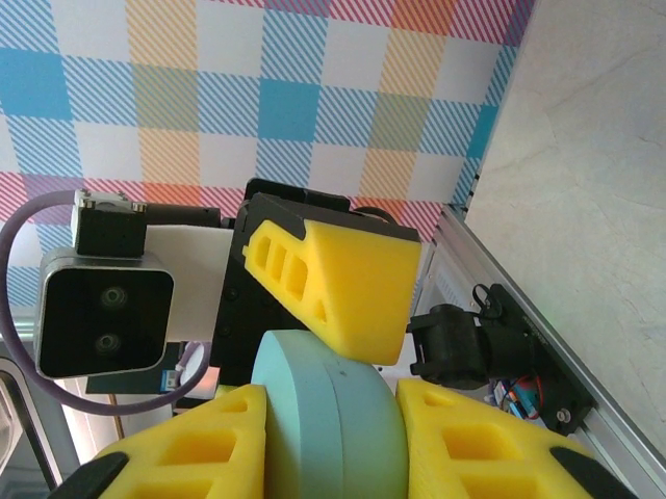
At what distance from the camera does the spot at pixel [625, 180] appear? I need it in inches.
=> 14.7
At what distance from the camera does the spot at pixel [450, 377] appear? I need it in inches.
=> 17.0
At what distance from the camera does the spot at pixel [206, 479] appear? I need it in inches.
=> 2.3
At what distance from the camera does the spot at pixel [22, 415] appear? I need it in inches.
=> 127.6
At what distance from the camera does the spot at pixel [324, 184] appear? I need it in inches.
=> 26.9
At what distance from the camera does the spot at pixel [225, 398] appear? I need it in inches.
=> 3.2
